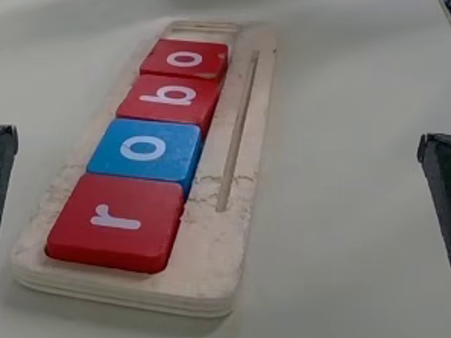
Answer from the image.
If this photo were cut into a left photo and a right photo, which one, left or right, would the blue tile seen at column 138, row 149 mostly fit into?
left
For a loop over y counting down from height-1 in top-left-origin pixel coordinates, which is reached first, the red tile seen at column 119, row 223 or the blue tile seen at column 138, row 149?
the red tile
